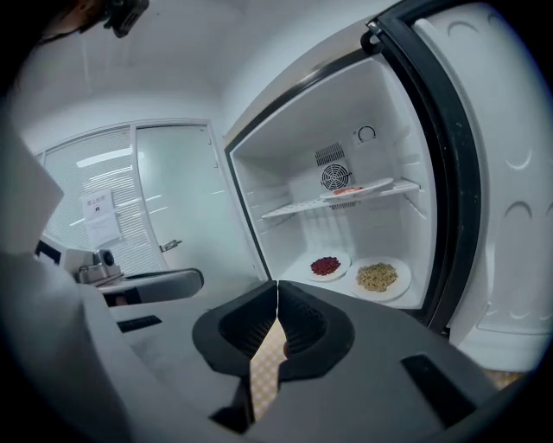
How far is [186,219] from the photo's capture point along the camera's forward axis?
1.185 metres

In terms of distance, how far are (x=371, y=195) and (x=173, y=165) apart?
1.658 metres

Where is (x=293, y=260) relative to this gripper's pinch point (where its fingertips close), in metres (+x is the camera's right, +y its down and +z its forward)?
(0.064, 0.103, 0.335)

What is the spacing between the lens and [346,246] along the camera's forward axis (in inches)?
15.96

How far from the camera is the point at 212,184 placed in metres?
1.439

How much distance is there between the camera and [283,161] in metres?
0.449

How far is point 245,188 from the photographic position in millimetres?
347

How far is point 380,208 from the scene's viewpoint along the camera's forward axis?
31.2 centimetres

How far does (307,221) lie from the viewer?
1.579 ft

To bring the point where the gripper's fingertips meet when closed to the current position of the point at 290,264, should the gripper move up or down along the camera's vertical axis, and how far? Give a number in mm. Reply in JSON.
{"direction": "down", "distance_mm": 111}

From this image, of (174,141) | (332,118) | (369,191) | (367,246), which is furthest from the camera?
(174,141)

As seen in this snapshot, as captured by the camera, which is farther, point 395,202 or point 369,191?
point 395,202

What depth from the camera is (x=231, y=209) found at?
1.562 m

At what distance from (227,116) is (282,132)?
1.782 meters

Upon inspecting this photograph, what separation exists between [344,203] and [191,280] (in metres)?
0.411

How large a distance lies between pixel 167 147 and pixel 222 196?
0.858 meters

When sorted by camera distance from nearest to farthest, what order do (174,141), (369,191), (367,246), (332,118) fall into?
(369,191) < (332,118) < (367,246) < (174,141)

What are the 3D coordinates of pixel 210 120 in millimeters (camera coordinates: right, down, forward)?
(-895, -1283, 1418)

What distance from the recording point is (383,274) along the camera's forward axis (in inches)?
9.24

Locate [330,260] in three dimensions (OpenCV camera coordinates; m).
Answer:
(0.169, 0.138, 0.385)

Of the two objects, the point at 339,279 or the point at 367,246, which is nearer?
the point at 339,279

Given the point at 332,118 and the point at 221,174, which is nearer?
the point at 332,118

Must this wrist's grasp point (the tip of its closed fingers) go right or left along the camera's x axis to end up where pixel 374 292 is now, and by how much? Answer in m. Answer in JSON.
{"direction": "right", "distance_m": 0.208}

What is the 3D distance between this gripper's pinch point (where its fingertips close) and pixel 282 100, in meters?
0.273

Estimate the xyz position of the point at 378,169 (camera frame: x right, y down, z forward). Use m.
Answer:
(0.264, -0.123, 0.283)

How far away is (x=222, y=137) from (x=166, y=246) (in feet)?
4.876

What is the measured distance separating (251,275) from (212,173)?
1383 mm
